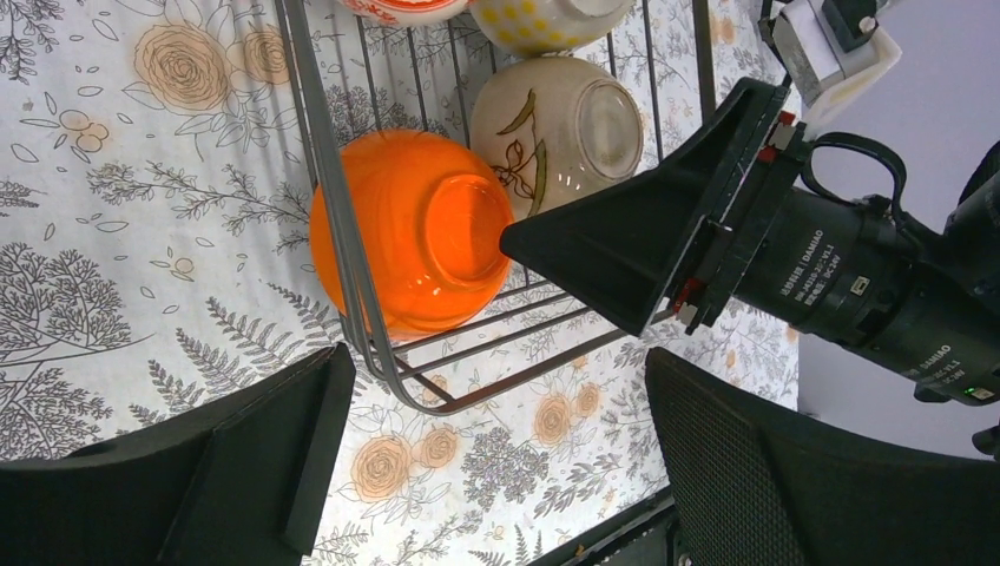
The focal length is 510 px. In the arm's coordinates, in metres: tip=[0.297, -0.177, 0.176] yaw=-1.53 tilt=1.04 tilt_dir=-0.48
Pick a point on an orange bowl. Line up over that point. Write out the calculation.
Orange bowl: at (428, 195)
Going straight down, the gripper lands at: (302, 317)
Error right in the picture ≈ 0.030 m
Error up in the picture ≈ 0.060 m
Picture right, in the arm's axes = (cos(yaw), sin(yaw)) = (cos(-1.53), sin(-1.53)) = (0.041, -0.999)
Picture up, in the arm's axes = (-sin(yaw), cos(yaw)) = (0.999, 0.041)
Move = error right × picture right + error up × picture up = 0.030 × (0.041, -0.999) + 0.060 × (0.999, 0.041) = (0.061, -0.028) m
Goal = tip + move = (0.297, -0.177) + (0.061, -0.028) = (0.358, -0.205) m
Length of the move = √(0.061² + (-0.028)²) = 0.067 m
Lined up to begin with (within 0.02 m)? 0.067 ≥ 0.02, so no
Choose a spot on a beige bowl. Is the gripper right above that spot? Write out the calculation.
Beige bowl: at (557, 123)
Going straight down, the gripper lands at: (302, 317)
Error right in the picture ≈ 0.111 m
Error up in the picture ≈ 0.108 m
Picture right, in the arm's axes = (cos(yaw), sin(yaw)) = (cos(-1.53), sin(-1.53)) = (0.041, -0.999)
Picture up, in the arm's axes = (-sin(yaw), cos(yaw)) = (0.999, 0.041)
Move = error right × picture right + error up × picture up = 0.111 × (0.041, -0.999) + 0.108 × (0.999, 0.041) = (0.112, -0.106) m
Goal = tip + move = (0.297, -0.177) + (0.112, -0.106) = (0.409, -0.283) m
Length of the move = √(0.112² + (-0.106)²) = 0.154 m
Lined up (within 0.02 m)? 0.154 ≥ 0.02, so no
